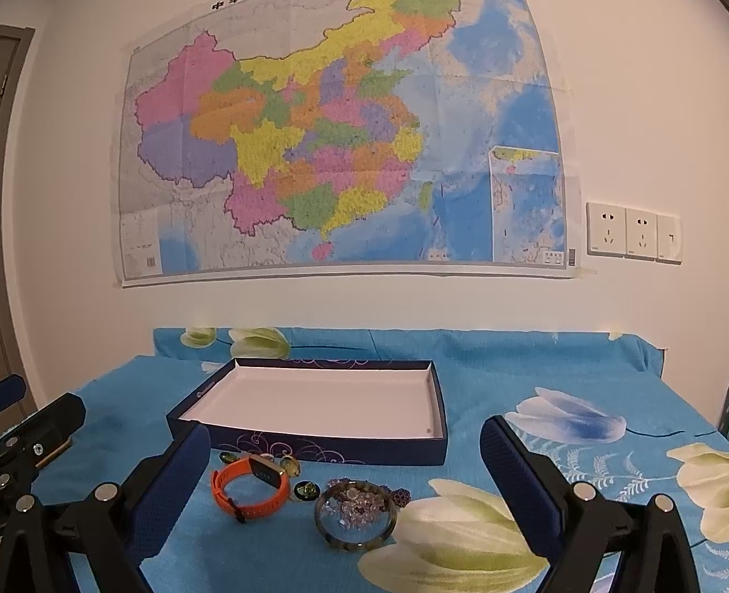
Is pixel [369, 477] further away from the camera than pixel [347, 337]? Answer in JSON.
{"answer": false}
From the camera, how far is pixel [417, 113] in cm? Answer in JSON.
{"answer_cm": 47.8}
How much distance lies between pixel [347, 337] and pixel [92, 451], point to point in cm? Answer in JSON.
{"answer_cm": 42.1}
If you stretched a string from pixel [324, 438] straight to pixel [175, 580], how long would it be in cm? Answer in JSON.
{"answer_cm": 18.2}
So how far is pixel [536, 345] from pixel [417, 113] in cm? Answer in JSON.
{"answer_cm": 42.2}
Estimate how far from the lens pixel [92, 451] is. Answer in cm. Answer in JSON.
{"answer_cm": 25.8}
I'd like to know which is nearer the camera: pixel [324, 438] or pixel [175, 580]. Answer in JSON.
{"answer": "pixel [175, 580]"}
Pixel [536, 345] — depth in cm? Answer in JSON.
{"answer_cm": 49.4}
